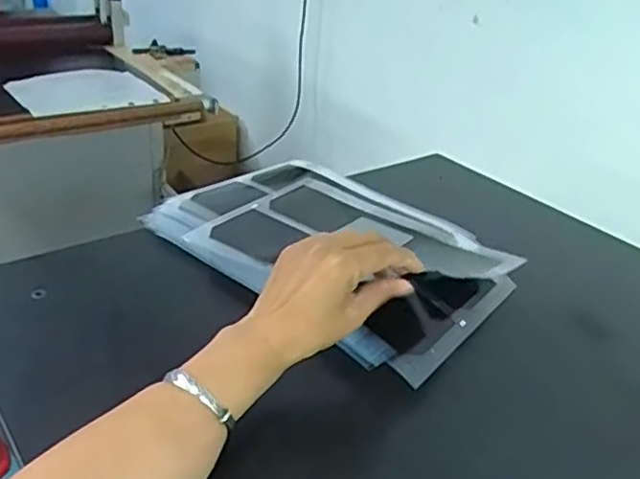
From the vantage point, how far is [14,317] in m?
0.54

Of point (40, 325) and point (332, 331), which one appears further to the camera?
point (40, 325)

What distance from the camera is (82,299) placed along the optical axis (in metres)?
0.58

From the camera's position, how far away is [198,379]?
414 mm

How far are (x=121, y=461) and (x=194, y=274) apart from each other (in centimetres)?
30.3

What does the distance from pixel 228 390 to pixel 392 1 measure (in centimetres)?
125.8

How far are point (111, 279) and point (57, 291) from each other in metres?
0.05

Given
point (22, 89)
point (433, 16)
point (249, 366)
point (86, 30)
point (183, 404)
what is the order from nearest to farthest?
1. point (183, 404)
2. point (249, 366)
3. point (22, 89)
4. point (86, 30)
5. point (433, 16)

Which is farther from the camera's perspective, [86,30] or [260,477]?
[86,30]

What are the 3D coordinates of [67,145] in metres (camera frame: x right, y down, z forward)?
(-0.457, -0.171, 1.142)

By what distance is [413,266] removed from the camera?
48.6 centimetres

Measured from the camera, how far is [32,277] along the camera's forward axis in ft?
1.87

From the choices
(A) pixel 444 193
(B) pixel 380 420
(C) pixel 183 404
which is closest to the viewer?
(C) pixel 183 404

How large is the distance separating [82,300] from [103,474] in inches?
10.52

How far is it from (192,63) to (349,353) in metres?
1.16

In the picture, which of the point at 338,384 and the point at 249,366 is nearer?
the point at 249,366

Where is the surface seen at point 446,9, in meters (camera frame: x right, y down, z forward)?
(0.296, -0.538, 1.473)

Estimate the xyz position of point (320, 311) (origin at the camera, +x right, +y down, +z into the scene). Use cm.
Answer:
(0.0, 5.1, 44.4)

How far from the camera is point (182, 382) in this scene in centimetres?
40.5

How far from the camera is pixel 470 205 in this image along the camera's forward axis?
0.97 meters

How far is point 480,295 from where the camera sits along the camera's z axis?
0.63 meters

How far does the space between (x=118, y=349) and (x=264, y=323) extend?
0.22 metres

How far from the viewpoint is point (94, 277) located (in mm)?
584
